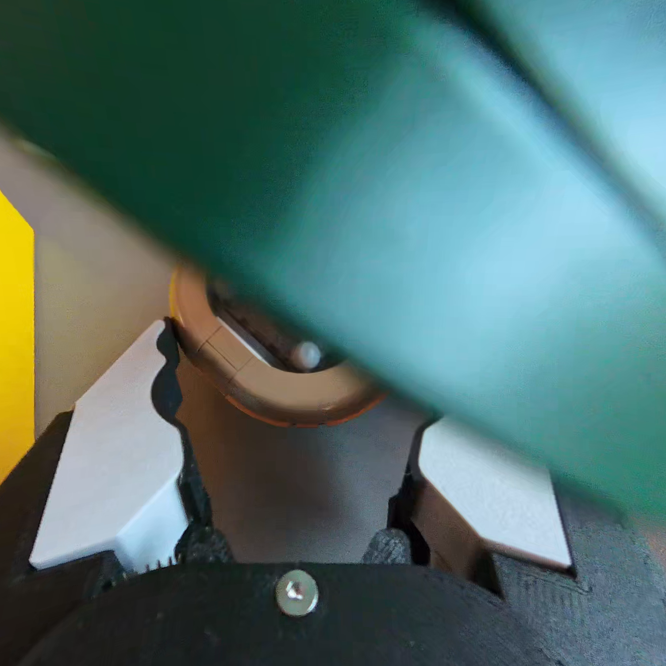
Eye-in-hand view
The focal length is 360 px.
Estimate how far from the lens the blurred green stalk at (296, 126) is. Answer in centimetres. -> 3.4 centimetres, roughly.
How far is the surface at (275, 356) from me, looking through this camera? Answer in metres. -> Roughly 0.130 metres from the viewpoint.
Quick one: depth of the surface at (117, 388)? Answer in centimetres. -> About 8.8 centimetres.
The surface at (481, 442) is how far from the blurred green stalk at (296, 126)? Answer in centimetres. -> About 7.1 centimetres apart.
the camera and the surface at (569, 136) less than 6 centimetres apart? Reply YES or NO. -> YES
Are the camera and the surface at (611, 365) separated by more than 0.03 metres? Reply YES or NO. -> YES
